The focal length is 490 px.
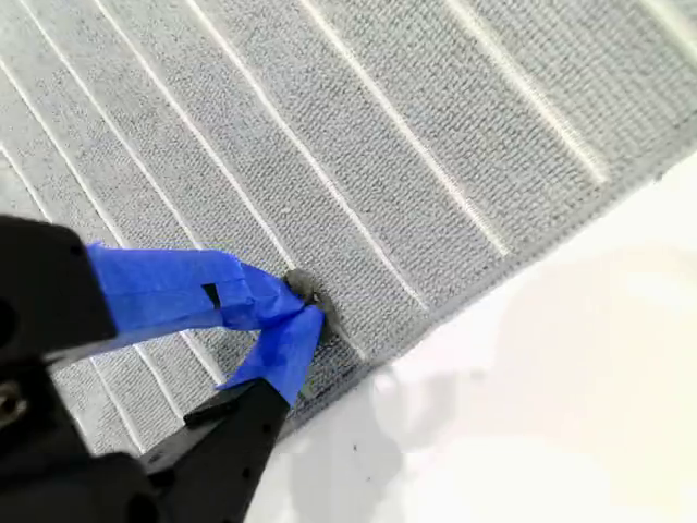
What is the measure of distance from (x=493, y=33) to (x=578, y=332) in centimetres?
7.8

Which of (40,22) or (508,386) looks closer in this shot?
(508,386)

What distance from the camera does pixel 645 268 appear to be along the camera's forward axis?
4.53 inches

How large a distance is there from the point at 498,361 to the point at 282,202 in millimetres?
78

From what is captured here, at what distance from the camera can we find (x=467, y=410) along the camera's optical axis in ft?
0.459

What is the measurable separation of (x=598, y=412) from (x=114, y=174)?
0.543 feet

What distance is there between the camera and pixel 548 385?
130 mm

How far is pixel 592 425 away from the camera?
12.6 centimetres

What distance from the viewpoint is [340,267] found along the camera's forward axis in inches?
5.69

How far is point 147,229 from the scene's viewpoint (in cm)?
16.7

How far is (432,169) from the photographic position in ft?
0.436

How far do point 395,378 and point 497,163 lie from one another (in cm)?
6.8

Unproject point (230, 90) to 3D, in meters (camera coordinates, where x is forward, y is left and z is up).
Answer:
(0.153, 0.038, 0.053)

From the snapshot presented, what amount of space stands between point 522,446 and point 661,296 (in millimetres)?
53

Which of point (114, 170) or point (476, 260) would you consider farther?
point (114, 170)

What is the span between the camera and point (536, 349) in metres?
0.129

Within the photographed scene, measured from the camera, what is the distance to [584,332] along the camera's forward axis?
0.405 ft

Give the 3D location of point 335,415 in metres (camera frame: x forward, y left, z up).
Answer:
(0.158, 0.005, -0.050)

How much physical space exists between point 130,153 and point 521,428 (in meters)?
0.151

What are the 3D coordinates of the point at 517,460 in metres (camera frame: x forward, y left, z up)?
(0.137, -0.046, -0.055)

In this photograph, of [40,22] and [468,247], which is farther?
[40,22]
